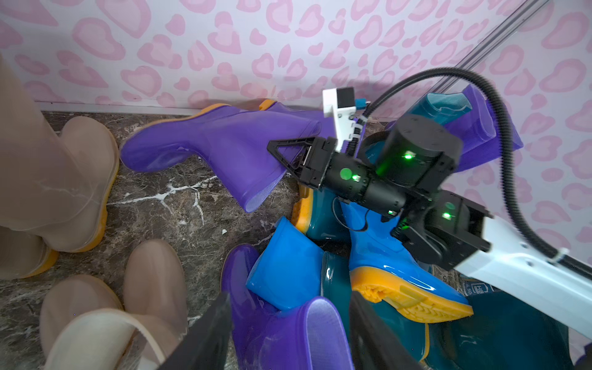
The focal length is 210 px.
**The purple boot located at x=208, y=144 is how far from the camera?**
The estimated depth of the purple boot located at x=208, y=144 from the camera is 36.1 centimetres.

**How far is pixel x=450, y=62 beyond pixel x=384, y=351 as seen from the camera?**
From the camera, pixel x=450, y=62 is more distant than pixel x=384, y=351 by 60.2 centimetres.

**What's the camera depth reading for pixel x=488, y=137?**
The image puts pixel x=488, y=137 at a depth of 43.7 centimetres.

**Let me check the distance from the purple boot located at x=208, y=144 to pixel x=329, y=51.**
Measured in 3D, the distance from the purple boot located at x=208, y=144 to pixel x=329, y=51 is 37.9 centimetres.

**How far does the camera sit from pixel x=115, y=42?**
Along the camera's viewing axis, pixel x=115, y=42 is 38.0 centimetres out.

